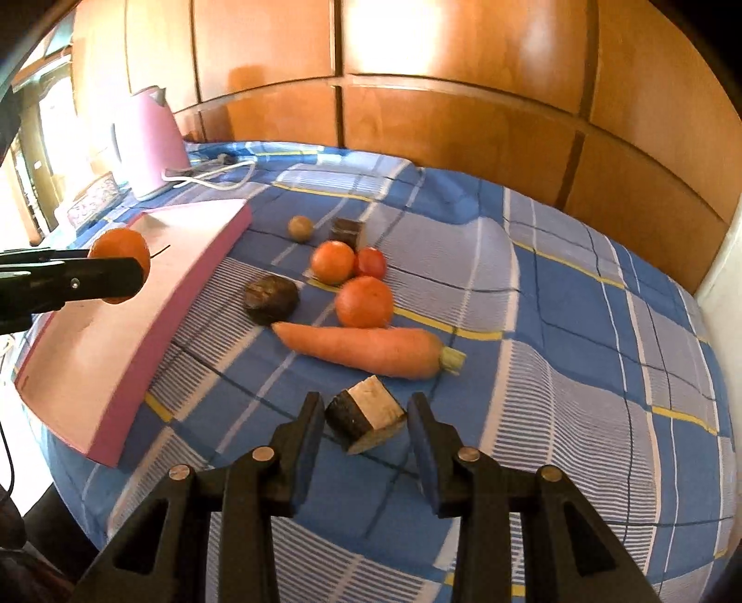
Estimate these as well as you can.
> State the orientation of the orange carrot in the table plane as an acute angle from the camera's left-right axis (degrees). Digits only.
9
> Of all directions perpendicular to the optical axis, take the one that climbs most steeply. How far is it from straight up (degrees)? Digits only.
44
